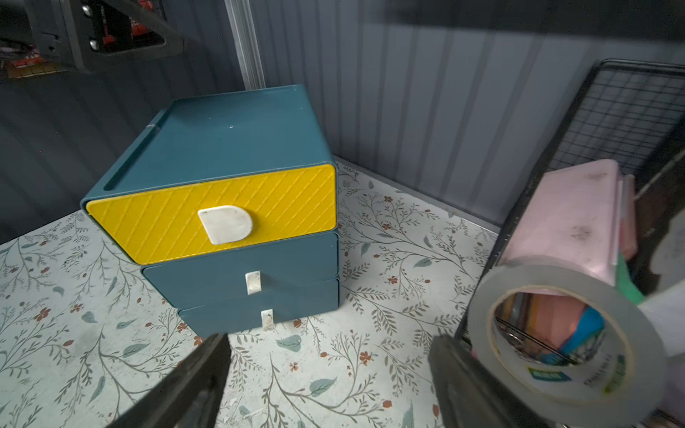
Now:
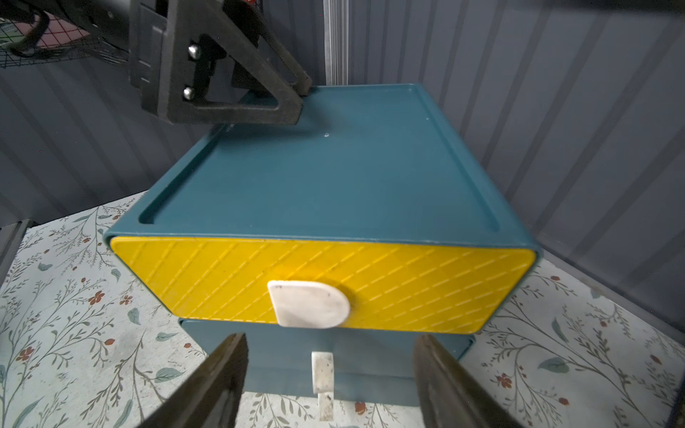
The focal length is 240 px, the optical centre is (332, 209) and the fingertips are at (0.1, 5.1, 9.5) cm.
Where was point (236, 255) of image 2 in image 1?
[175, 200]
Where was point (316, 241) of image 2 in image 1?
[221, 180]
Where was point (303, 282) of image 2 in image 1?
[219, 206]
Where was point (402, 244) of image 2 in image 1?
[268, 173]
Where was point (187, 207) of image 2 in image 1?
[138, 176]
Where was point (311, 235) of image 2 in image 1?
[217, 177]
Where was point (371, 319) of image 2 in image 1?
[272, 231]
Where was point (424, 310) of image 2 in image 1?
[299, 217]
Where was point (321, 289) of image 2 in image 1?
[230, 208]
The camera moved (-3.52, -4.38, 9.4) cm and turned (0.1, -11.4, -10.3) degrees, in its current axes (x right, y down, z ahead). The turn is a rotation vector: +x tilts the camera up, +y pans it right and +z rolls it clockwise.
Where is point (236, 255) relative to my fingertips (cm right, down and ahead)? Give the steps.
In image 1: (175, 200)
Lens distortion: small
With the camera's turn undone = (175, 200) rotated by (-0.1, 11.4, 10.3) degrees = (239, 180)
Shift in y = 180 - 255 = -75 px
Pixels from centre = 180 - 209 = -29 px
Depth = (focal length × move down - pixels from centre × move ahead) / shift = (240 × (-4.38) - (-29) × 9.4) / (-75) = (-1051.2 - (-272.6)) / (-75) = -778.6 / (-75) = 10.4 cm
Right of the camera ≈ -4.2 cm
Down from the camera ≈ 1.8 cm
Offset = (right, down, depth) - fingertips = (-4.2, 1.8, 10.4) - (0.1, 5.1, 9.5) = (-4.3, -3.3, 0.9) cm
Would the fingertips close on that exact spot? no
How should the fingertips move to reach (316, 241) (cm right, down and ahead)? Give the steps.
In image 1: (221, 180)
Lens distortion: small
With the camera's turn undone = (221, 180) rotated by (-0.1, 11.4, 10.3) degrees = (281, 168)
Shift in y = 168 - 241 = -73 px
Pixels from centre = 168 - 209 = -41 px
Depth = (focal length × move down - pixels from centre × move ahead) / shift = (240 × (-4.38) - (-41) × 9.4) / (-73) = (-1051.2 - (-385.4)) / (-73) = -665.8 / (-73) = 9.1 cm
Right of the camera = (x - centre x) × depth / focal length = (316 - 332) × 9.1 / 240 = -0.6 cm
Down from the camera = (y - centre y) × depth / focal length = (241 - 209) × 9.1 / 240 = 1.2 cm
Offset = (right, down, depth) - fingertips = (-0.6, 1.2, 9.1) - (0.1, 5.1, 9.5) = (-0.7, -3.9, -0.4) cm
Would the fingertips close on that exact spot? no
